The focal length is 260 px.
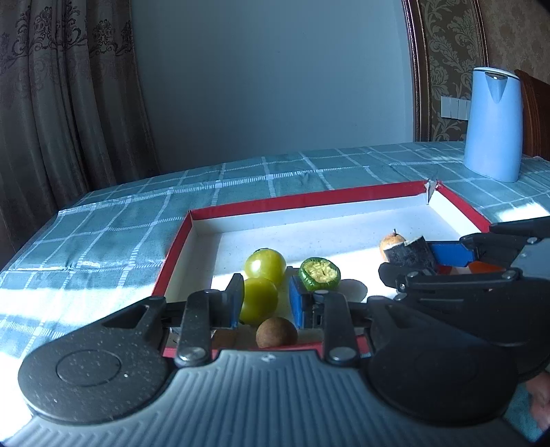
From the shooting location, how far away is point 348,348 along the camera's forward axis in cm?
6.2

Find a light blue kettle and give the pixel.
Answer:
(492, 124)

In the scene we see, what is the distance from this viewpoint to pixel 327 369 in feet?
0.18

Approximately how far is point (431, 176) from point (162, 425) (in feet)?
1.60

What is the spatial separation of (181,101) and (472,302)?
1.23m

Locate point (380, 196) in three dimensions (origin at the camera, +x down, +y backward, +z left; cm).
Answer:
(-2.8, -29.4, -13.7)

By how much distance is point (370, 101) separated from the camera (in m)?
0.93

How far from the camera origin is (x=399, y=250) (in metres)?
0.17

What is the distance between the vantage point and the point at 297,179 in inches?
16.85

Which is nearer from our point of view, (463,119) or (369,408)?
(369,408)

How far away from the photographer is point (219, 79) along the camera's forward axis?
0.99 m

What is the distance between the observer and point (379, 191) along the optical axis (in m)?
0.29

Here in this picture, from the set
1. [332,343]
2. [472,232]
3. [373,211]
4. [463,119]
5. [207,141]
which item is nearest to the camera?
[332,343]

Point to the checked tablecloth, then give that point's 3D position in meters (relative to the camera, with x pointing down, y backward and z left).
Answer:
(120, 224), at (0.007, -0.360, 0.235)

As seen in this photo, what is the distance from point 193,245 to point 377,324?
0.24 m

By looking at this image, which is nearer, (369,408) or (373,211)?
(369,408)

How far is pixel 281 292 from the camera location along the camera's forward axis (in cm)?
20.5

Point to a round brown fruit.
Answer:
[277, 332]

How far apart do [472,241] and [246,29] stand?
111.8 centimetres

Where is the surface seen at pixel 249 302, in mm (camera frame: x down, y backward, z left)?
(56, -167, 13)
